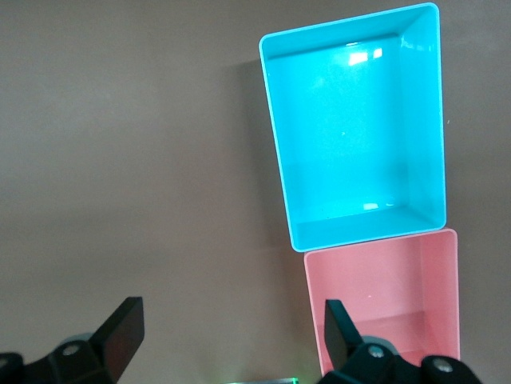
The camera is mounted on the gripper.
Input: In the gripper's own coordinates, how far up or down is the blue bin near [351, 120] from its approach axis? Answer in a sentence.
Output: The gripper's vertical error to the blue bin near [351, 120], expressed in its own frame, is 141 mm up.
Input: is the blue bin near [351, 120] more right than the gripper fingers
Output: Yes
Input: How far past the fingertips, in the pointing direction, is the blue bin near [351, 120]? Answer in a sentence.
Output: The approach depth from the fingertips to the blue bin near [351, 120] is about 384 mm.
